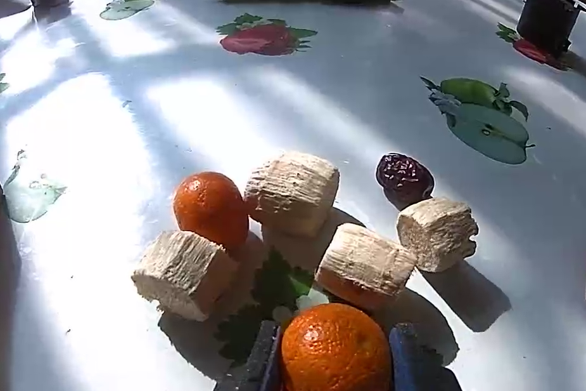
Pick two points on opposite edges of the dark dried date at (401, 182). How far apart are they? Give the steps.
Actual span ~ 2.0 cm
Opposite edges: (393, 197), (416, 160)
Span in the image = sqrt((416 - 393)**2 + (197 - 160)**2) = 44 px
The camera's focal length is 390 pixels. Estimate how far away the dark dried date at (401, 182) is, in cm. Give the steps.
Depth = focal length * actual span / span in the image = 390 * 2.0 / 44 = 17.7 cm
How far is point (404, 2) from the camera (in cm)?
34.9
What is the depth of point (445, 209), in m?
0.145
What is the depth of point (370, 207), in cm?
17.5
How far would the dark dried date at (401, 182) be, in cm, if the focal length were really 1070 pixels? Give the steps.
Depth = focal length * actual span / span in the image = 1070 * 2.0 / 44 = 48.6 cm
